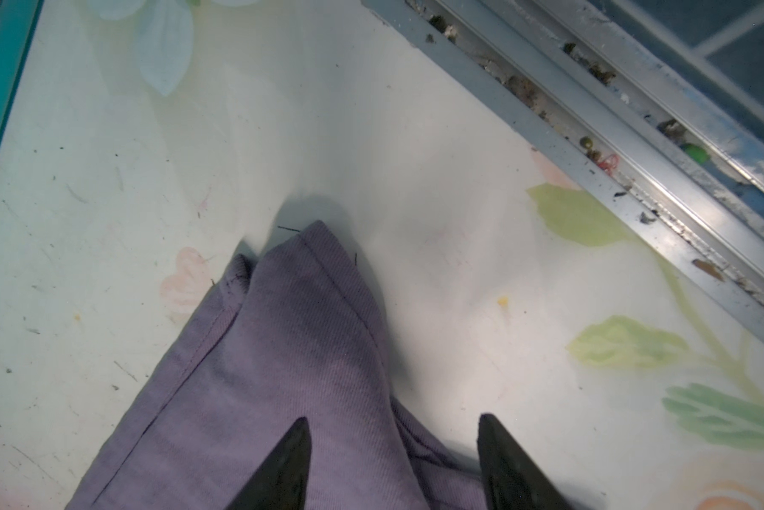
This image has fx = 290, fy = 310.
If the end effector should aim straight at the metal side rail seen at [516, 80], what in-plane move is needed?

2.4 in right, then 3.9 in up

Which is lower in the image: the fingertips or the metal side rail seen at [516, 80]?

the fingertips

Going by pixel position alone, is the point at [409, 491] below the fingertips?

yes

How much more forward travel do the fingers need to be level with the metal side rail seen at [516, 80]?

3.8 in

